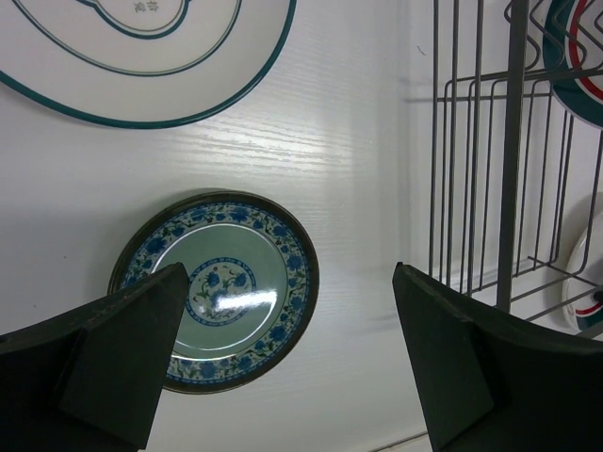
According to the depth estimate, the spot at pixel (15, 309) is 8.6 inches from the camera.
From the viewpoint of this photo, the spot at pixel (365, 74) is 11.6 inches away.
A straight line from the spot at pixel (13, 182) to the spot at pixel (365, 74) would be 9.8 inches long.
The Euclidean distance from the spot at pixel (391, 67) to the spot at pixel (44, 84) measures 9.7 inches.
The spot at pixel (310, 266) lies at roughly 11.5 inches from the camera.
